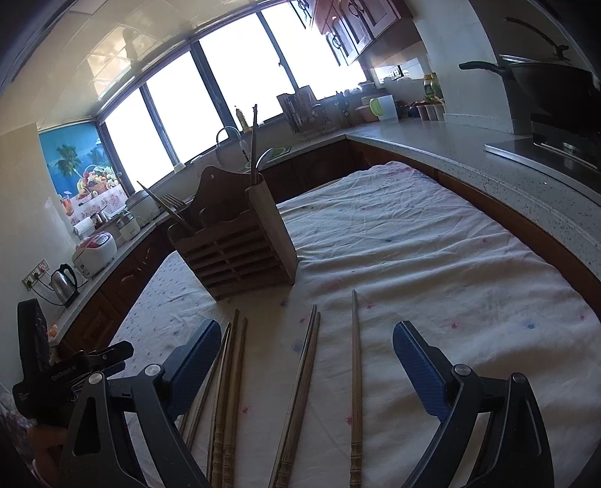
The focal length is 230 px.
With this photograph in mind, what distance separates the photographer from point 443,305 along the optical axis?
7.46 inches

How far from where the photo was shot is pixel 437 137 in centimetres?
49.1

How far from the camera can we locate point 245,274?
1.036 ft

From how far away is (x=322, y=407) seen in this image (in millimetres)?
158

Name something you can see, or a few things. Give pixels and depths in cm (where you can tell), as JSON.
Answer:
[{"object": "slatted wooden utensil holder", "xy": [240, 244], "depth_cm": 28.5}, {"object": "kettle", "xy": [64, 282]}]

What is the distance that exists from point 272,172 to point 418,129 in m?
0.871

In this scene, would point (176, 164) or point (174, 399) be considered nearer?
point (174, 399)

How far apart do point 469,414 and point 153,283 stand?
0.694 metres

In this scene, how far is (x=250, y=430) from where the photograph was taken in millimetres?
157

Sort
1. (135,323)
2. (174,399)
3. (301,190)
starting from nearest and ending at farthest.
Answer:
(174,399) < (135,323) < (301,190)

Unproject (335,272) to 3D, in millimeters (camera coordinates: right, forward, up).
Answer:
(38, 295, -19)

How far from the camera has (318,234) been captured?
15.66 inches

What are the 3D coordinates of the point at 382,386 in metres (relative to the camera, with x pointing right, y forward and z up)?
(0.060, 0.153, -0.101)

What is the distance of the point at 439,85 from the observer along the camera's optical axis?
0.733 metres

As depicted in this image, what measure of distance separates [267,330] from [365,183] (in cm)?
40.8

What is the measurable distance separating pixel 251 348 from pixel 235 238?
13.4 centimetres

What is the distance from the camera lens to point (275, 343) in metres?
0.237

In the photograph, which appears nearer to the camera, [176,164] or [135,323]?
[135,323]
